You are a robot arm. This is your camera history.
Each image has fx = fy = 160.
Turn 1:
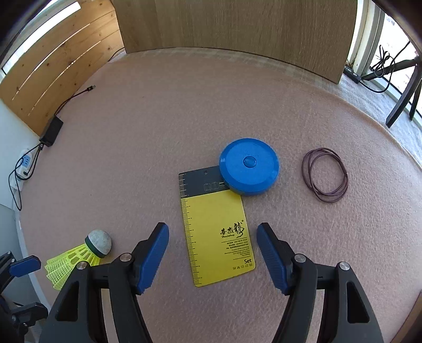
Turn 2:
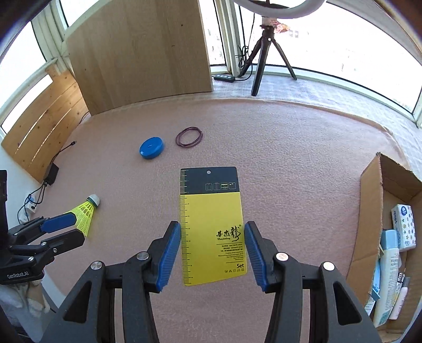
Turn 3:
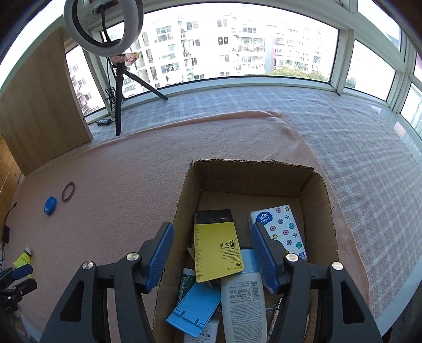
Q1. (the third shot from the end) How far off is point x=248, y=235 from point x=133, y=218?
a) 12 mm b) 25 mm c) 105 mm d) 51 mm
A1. c

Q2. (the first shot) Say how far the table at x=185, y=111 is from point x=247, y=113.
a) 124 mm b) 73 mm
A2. b

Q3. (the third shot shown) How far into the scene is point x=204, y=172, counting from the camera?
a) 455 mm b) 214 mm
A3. b

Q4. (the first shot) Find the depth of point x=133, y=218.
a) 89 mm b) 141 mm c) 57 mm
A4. b

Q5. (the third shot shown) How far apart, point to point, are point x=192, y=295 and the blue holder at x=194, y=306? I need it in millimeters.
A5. 13 mm

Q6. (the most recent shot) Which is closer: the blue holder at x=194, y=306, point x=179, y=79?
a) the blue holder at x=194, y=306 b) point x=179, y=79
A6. a

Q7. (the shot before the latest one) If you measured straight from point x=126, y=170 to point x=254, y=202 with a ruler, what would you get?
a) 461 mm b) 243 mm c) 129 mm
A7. b

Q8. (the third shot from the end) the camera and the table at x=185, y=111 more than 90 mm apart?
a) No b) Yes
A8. b

